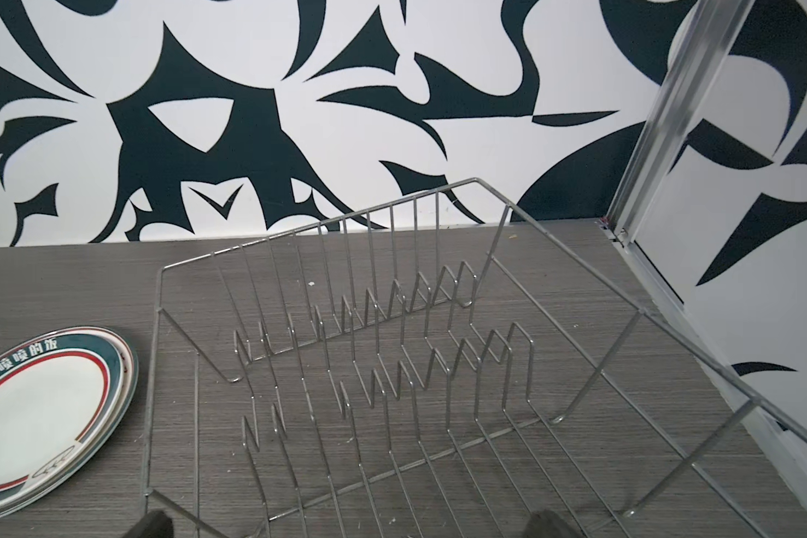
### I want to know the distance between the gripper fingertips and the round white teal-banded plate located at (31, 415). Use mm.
421 mm

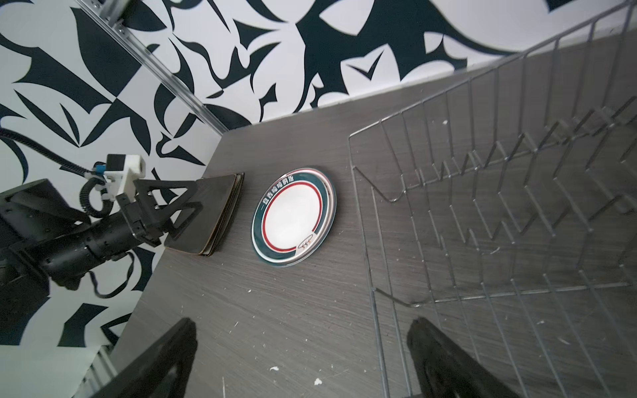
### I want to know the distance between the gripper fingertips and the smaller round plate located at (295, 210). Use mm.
363 mm

